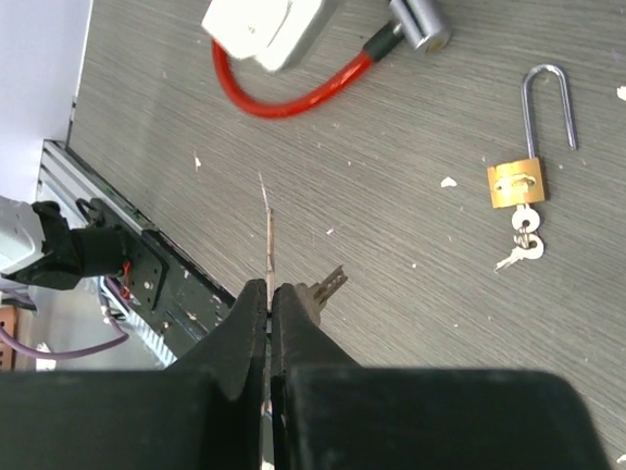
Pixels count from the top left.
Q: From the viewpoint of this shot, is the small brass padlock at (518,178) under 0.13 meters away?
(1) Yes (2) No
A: 2
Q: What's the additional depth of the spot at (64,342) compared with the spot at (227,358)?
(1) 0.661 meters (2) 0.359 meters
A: 1
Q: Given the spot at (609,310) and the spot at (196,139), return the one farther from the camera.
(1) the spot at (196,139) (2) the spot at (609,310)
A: 1
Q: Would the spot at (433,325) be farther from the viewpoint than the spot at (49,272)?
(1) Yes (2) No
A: 2
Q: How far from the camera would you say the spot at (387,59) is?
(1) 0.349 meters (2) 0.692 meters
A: 1
